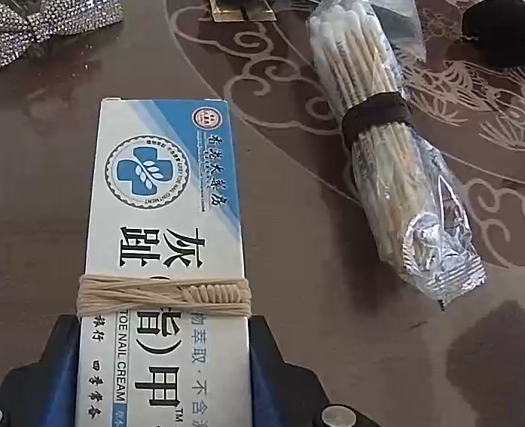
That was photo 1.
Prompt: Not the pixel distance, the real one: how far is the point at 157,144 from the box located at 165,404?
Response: ~3 inches.

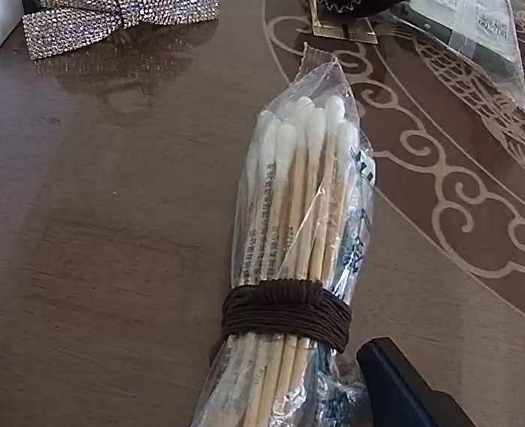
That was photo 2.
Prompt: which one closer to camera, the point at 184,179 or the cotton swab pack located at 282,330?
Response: The cotton swab pack located at 282,330.

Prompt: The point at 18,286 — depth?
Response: ~5 inches.

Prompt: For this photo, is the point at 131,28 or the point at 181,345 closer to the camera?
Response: The point at 181,345.

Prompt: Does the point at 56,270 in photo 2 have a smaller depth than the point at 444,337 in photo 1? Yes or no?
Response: Yes.

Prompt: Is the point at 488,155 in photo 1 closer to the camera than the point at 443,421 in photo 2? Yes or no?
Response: No.

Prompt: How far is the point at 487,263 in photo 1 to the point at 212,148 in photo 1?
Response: ~5 inches.

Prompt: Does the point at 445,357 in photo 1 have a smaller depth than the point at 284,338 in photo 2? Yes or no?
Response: No.

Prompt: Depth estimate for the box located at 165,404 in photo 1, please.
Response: ~4 inches.

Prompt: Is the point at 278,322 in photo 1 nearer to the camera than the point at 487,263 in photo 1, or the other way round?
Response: The point at 278,322 in photo 1.

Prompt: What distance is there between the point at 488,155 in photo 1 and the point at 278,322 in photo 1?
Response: ~6 inches.

